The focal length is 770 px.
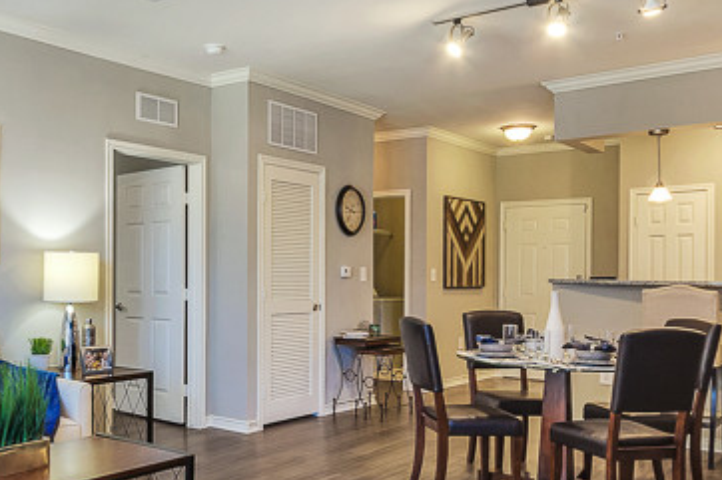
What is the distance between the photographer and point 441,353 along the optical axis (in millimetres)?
8557

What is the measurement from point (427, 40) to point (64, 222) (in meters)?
2.64

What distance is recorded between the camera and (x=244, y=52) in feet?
17.8

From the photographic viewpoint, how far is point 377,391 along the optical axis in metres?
7.28

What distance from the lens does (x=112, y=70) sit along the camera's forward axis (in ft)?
17.1

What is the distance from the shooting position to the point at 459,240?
9007 mm

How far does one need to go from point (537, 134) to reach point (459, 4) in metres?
4.49

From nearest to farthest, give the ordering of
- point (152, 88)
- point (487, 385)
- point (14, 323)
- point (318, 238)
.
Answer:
point (14, 323), point (152, 88), point (318, 238), point (487, 385)

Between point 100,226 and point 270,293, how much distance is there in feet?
5.16

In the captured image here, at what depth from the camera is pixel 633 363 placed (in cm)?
362

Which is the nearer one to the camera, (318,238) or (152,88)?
(152,88)

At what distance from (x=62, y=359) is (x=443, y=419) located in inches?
88.6

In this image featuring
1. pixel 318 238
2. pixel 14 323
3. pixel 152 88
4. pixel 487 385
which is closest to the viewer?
pixel 14 323

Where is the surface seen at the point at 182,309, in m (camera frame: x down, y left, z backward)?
(0.56, 1.43, -5.97)

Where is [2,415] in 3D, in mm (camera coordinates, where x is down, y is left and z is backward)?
(628, 1281, -2561)

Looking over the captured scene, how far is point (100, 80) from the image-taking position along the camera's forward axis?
16.8ft

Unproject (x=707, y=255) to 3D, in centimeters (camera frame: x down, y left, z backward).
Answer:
(18, -305, -764)

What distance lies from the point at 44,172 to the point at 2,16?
940 mm

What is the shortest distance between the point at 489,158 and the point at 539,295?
1737 millimetres

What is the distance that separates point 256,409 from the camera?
19.2 feet

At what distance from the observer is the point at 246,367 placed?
5.80 metres

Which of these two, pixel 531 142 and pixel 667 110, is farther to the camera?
pixel 531 142

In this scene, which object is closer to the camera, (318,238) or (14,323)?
(14,323)
